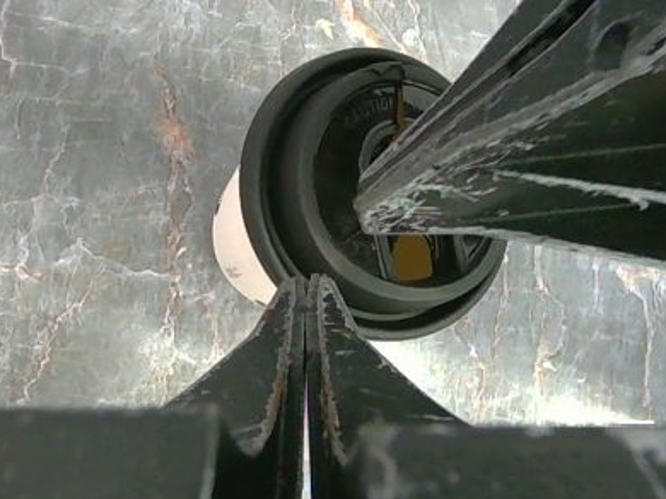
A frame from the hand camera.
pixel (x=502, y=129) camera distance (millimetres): 131
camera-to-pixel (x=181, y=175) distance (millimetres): 293
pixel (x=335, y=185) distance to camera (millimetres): 187
